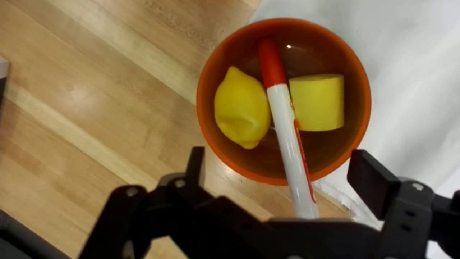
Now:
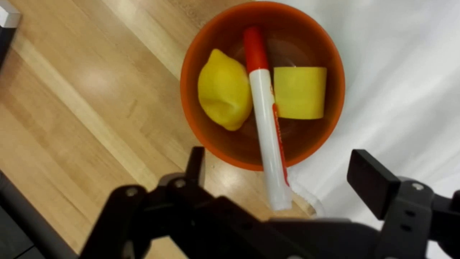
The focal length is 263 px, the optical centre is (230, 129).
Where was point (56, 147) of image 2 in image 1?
[73, 189]
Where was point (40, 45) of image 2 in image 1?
[36, 90]
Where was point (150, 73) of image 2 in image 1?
[160, 99]
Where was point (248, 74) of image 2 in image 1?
[265, 89]
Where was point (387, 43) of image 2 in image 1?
[395, 34]
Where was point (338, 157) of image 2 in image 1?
hidden
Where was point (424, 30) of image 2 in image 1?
[430, 16]
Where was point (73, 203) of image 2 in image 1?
hidden
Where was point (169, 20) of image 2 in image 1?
[171, 44]
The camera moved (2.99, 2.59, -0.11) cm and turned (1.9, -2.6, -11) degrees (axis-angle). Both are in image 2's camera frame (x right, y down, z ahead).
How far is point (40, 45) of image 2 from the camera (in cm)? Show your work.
Match in image 1: (36, 90)
Lens distortion: small
With the camera's turn undone = (36, 90) rotated by (-1.9, 2.6, 11) degrees = (65, 66)
Shift in x = 65 - 40 = 25 px
Pixels from centre = 65 - 230 = -165 px
Depth = (focal length × move right - pixels from centre × move ahead) / shift = (263 × 2.99 - (-165) × (-0.11)) / 25 = (786.37 - 18.15) / 25 = 768.22 / 25 = 30.7 cm
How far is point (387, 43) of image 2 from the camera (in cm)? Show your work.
Match in image 1: (395, 34)
Lens distortion: small
With the camera's turn undone = (395, 34) rotated by (-1.9, 2.6, 11) degrees = (425, 76)
Shift in x = 425 - 387 = 38 px
Pixels from centre = 425 - 230 = 195 px
Depth = (focal length × move right - pixels from centre × move ahead) / shift = (263 × 2.99 - 195 × (-0.11)) / 38 = (786.37 - (-21.45)) / 38 = 807.82 / 38 = 21.3 cm
